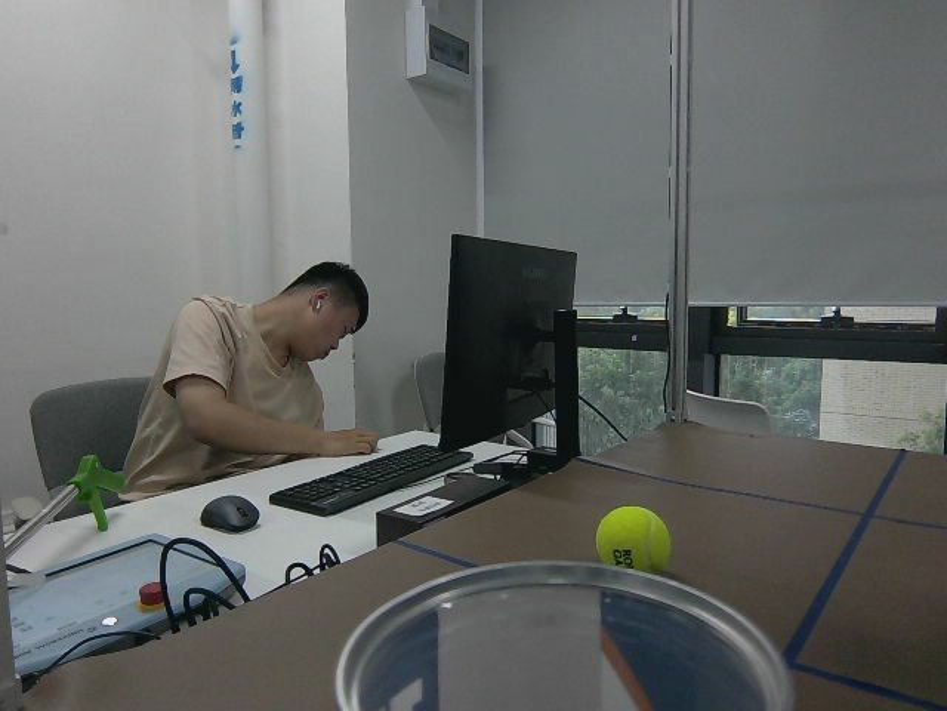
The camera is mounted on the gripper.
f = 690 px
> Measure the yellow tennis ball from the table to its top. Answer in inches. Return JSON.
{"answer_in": 2.5}
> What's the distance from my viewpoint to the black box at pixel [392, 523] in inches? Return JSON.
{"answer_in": 36.6}
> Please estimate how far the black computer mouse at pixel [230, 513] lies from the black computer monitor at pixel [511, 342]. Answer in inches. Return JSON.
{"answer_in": 20.6}
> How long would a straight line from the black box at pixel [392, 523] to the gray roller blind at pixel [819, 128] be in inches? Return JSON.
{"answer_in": 77.7}
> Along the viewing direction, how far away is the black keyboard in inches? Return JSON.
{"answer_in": 50.8}
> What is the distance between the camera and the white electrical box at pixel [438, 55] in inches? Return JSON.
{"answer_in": 102.9}
